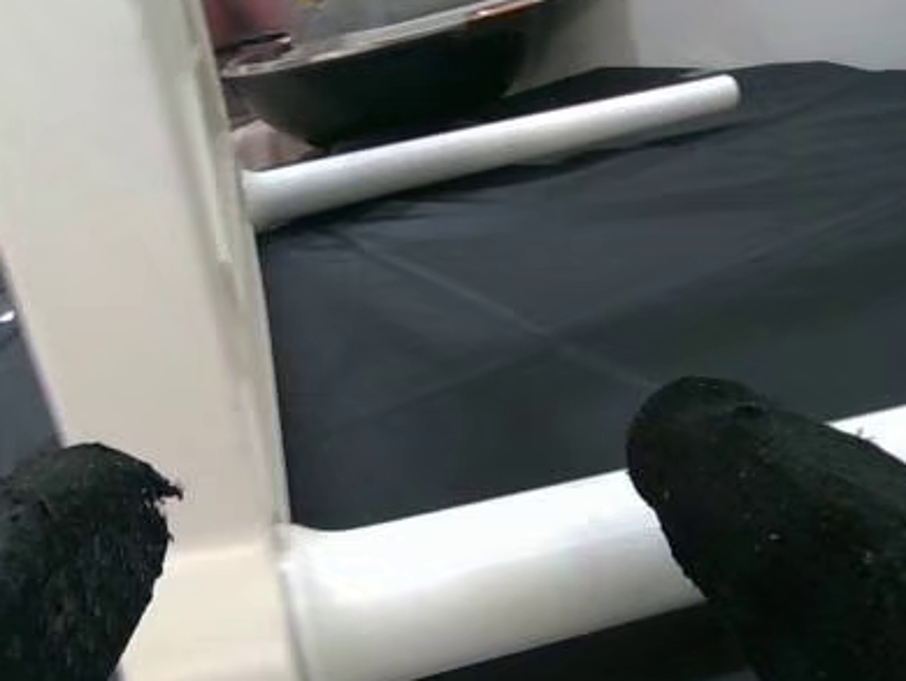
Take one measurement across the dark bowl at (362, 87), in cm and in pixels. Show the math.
Real span: about 27.8 cm
Endpoints: (250, 102), (520, 67)
Span in pixels = sqrt((520 - 250)^2 + (102 - 67)^2) = 272 px
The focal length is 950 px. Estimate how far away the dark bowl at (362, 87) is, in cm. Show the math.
Distance from the camera = focal length * real span / span in pixels = 950 * 27.8 / 272 = 97.1 cm
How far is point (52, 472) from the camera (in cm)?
8.7
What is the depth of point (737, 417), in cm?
8.7
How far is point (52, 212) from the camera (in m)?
0.150
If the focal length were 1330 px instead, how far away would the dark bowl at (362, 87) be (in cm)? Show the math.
Distance from the camera = focal length * real span / span in pixels = 1330 * 27.8 / 272 = 135.9 cm
